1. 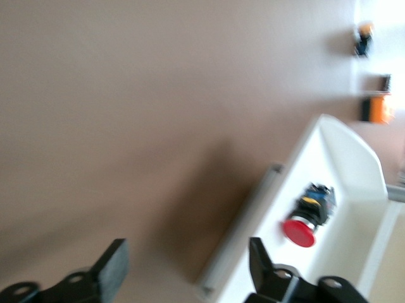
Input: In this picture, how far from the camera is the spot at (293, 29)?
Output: 47.4 cm
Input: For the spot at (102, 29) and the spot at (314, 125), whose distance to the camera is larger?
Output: the spot at (314, 125)
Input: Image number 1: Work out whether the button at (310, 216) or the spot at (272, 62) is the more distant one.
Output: the spot at (272, 62)
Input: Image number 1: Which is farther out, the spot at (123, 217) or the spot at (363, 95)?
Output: the spot at (363, 95)
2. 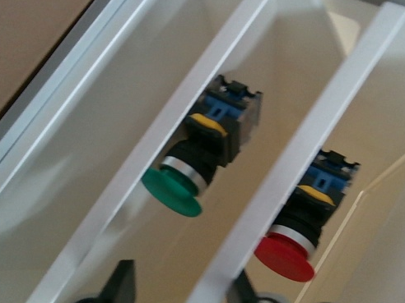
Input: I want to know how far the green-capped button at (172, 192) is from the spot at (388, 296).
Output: 12.1 cm
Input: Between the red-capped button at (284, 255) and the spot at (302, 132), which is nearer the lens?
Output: the spot at (302, 132)
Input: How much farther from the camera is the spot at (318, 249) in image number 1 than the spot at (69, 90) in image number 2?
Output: 19.4 cm
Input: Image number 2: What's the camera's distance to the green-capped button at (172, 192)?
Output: 16.6 cm
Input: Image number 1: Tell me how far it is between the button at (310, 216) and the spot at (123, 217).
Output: 23.1 cm
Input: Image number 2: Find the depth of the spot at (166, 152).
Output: 16.8 cm
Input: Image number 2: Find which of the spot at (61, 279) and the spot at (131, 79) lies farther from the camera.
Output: the spot at (131, 79)
